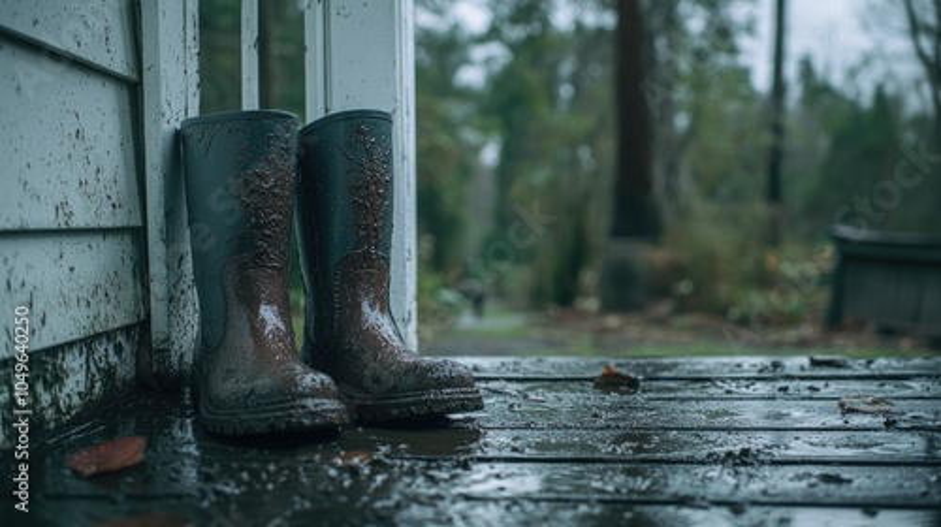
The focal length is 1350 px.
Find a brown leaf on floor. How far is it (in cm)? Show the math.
Location: (108, 456)
Edge pixels: (70, 467), (145, 445)
Size in pixels = √((145 − 70)² + (467 − 445)²) = 78 px
Real size ≈ 8.1 cm
Depth = focal length × real size ÷ size in pixels = 1350 × 8.1 ÷ 78 = 140.2 cm
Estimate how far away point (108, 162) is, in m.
1.681
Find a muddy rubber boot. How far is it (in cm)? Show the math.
Location: (249, 277)
Edge pixels: (230, 115), (264, 431)
Size in pixels = √((264 − 230)² + (431 − 115)²) = 318 px
Real size ≈ 37.9 cm
Depth = focal length × real size ÷ size in pixels = 1350 × 37.9 ÷ 318 = 160.9 cm
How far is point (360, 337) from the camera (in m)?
1.647
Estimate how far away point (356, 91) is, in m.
1.989
